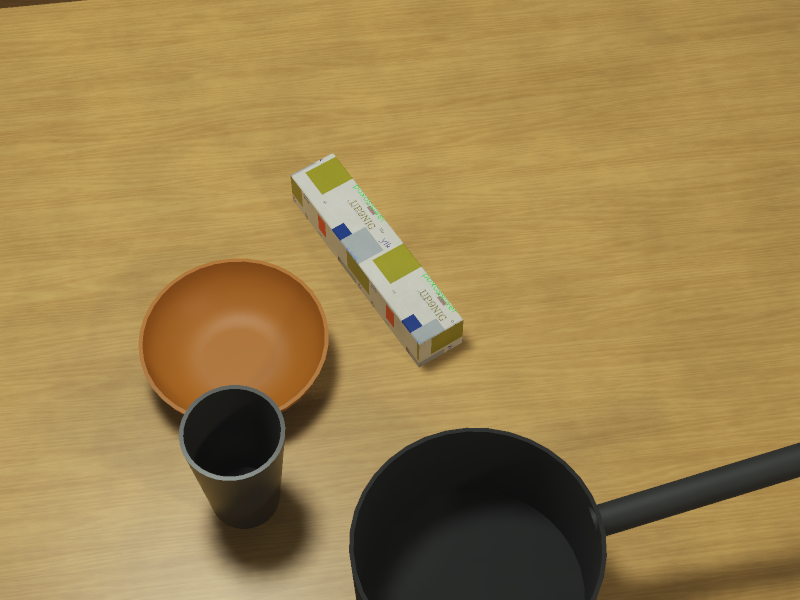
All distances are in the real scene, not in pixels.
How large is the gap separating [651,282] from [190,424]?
397mm

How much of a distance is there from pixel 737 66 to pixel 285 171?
1.319ft

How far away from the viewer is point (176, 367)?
4.001 ft

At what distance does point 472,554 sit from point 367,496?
0.369ft

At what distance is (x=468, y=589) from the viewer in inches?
44.59

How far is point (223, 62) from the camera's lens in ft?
4.541

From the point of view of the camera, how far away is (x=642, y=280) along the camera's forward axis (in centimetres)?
126.9

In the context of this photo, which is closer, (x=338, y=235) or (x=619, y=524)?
(x=619, y=524)

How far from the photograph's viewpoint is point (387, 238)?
4.090 feet

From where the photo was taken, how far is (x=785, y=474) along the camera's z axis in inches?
41.68

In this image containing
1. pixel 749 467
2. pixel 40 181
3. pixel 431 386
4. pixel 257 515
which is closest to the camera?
pixel 749 467

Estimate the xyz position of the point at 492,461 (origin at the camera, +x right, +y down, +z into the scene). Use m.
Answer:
(0.065, 0.114, 1.131)

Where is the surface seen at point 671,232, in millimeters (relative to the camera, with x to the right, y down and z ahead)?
(220, -55, 1293)

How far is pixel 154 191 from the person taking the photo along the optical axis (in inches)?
51.75

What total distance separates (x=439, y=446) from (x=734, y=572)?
0.235m

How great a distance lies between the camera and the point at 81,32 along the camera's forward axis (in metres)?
1.402

